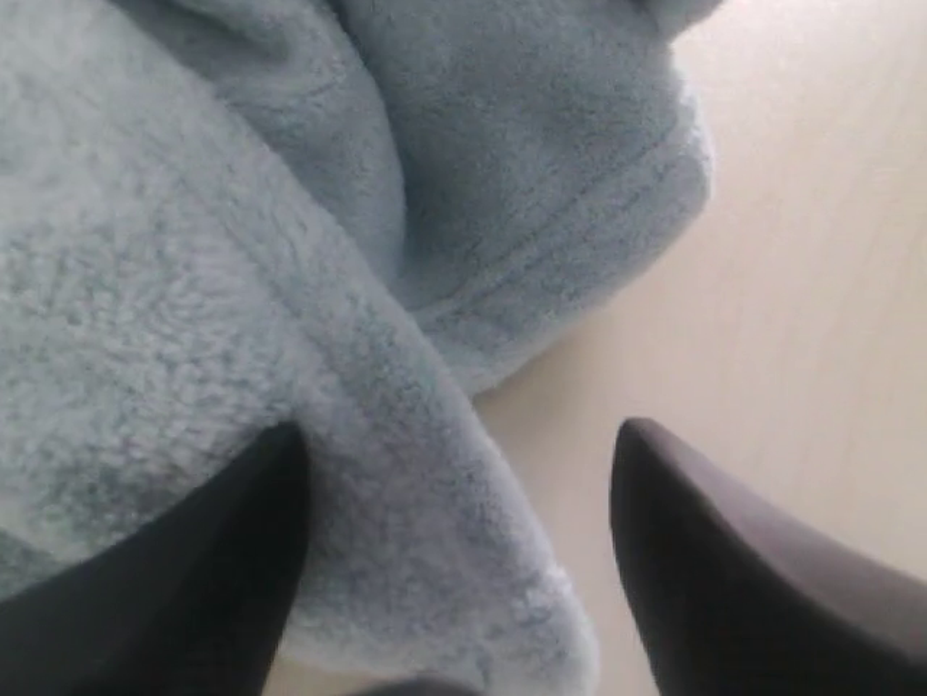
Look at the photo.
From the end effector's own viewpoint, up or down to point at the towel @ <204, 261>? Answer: Up
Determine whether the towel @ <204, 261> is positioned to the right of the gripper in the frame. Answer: No
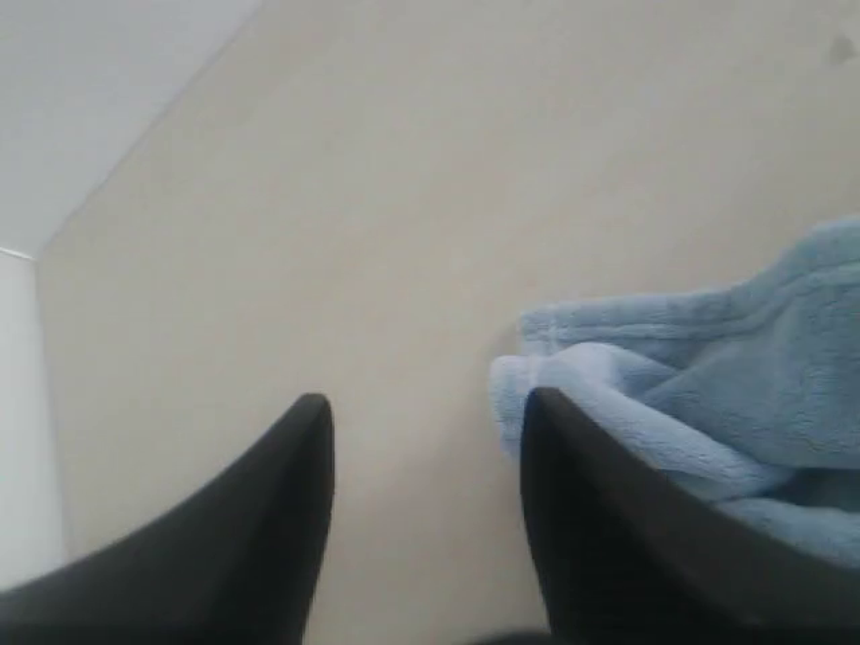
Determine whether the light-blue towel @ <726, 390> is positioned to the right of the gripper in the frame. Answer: Yes
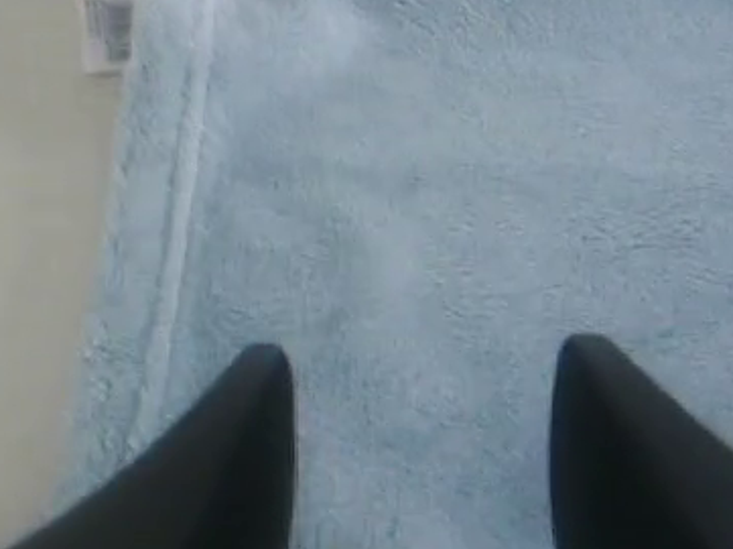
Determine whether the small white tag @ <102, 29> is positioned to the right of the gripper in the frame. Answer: No
